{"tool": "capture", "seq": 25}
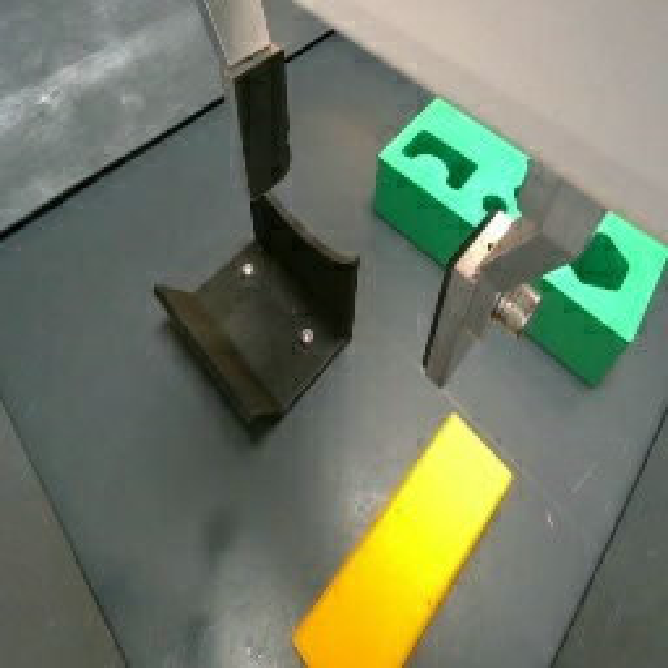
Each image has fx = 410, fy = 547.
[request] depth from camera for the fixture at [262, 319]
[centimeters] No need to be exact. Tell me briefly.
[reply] Estimated at 34 cm.
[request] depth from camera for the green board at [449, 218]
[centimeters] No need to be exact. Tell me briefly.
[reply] Approximately 35 cm.
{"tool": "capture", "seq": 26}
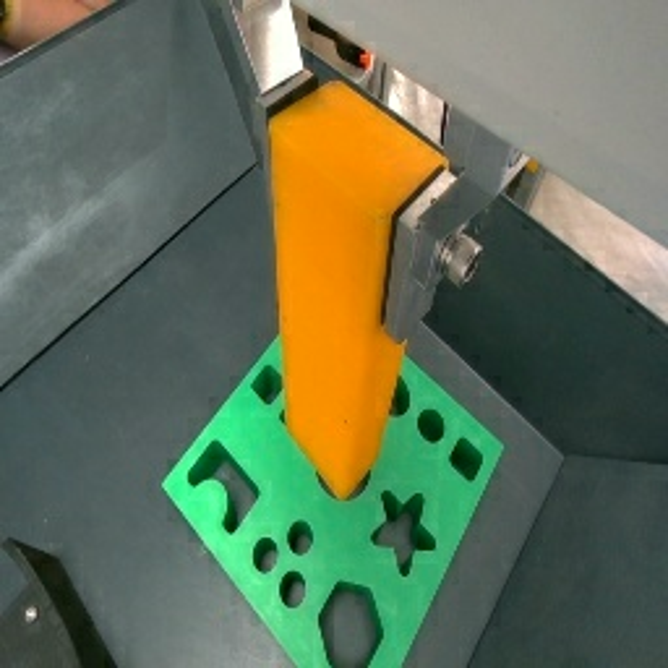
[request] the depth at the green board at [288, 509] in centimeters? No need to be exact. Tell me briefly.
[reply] Estimated at 36 cm.
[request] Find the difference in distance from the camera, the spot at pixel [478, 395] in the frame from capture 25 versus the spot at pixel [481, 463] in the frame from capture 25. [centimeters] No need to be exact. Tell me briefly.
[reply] My estimate is 6 cm.
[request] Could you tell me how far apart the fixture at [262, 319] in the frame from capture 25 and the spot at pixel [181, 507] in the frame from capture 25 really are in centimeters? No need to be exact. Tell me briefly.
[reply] About 13 cm apart.
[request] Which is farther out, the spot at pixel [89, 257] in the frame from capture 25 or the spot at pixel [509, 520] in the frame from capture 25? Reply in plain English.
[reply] Probably the spot at pixel [89, 257] in the frame from capture 25.
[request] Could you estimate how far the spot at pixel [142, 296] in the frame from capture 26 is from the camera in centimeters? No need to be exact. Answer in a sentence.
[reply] The camera is 51 cm from the spot at pixel [142, 296] in the frame from capture 26.
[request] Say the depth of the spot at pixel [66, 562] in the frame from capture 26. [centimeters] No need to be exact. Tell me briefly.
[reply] Around 39 cm.
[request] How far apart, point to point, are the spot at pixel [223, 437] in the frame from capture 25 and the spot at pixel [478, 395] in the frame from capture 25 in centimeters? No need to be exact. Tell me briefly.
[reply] Looks like 20 cm.
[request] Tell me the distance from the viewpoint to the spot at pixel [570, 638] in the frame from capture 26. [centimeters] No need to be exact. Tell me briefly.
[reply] 33 cm or so.
